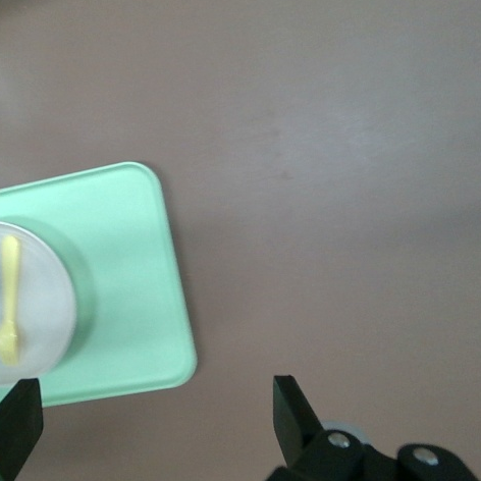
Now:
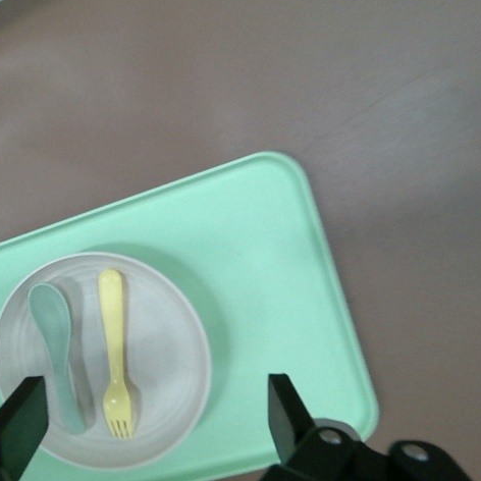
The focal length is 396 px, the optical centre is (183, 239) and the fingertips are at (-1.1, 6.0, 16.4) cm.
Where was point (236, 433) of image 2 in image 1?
[96, 370]
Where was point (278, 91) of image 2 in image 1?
[149, 116]
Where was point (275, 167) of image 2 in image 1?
[139, 174]
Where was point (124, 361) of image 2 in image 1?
[15, 307]
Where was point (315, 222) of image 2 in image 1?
[163, 220]
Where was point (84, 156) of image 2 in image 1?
[0, 146]
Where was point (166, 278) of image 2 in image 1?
[49, 247]
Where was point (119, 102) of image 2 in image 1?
[31, 108]
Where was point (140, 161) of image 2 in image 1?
[41, 156]
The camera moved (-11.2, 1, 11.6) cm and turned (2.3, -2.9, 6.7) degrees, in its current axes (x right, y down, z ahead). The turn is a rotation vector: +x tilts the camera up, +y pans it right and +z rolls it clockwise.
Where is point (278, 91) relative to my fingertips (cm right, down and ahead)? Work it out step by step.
Match in image 1: (149, 116)
Lens distortion: small
Without the rotation = (149, 116) rotated by (-2.3, 2.9, -6.7) degrees = (156, 137)
Shift in x = 156 - 278 = -122 px
Pixels from centre = 156 - 183 = -27 px
Depth = (focal length * move right - pixels from centre * move ahead) / shift = (396 * (-11.2) - (-27) * 11.6) / (-122) = (-4435.2 - (-313.2)) / (-122) = -4122 / (-122) = 33.8 cm
Right of the camera = (x - centre x) * depth / focal length = (278 - 183) * 33.8 / 396 = 8.1 cm
Down from the camera = (y - centre y) * depth / focal length = (91 - 239) * 33.8 / 396 = -12.6 cm
Offset = (right, down, depth) - fingertips = (8.1, -12.6, 33.8) - (-1.1, 6.0, 16.4) = (9.2, -18.6, 17.4) cm
Would closing now pinch that exact spot? no
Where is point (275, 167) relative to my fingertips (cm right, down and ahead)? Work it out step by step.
Match in image 1: (139, 174)
Lens distortion: small
Without the rotation = (139, 174) rotated by (-2.3, 2.9, -6.7) degrees = (153, 195)
Shift in x = 153 - 275 = -122 px
Pixels from centre = 153 - 183 = -30 px
Depth = (focal length * move right - pixels from centre * move ahead) / shift = (396 * (-11.2) - (-30) * 11.6) / (-122) = (-4435.2 - (-348)) / (-122) = -4087.2 / (-122) = 33.5 cm
Right of the camera = (x - centre x) * depth / focal length = (275 - 183) * 33.5 / 396 = 7.8 cm
Down from the camera = (y - centre y) * depth / focal length = (167 - 239) * 33.5 / 396 = -6.1 cm
Offset = (right, down, depth) - fingertips = (7.8, -6.1, 33.5) - (-1.1, 6.0, 16.4) = (8.9, -12.1, 17.1) cm
Would closing now pinch that exact spot? no
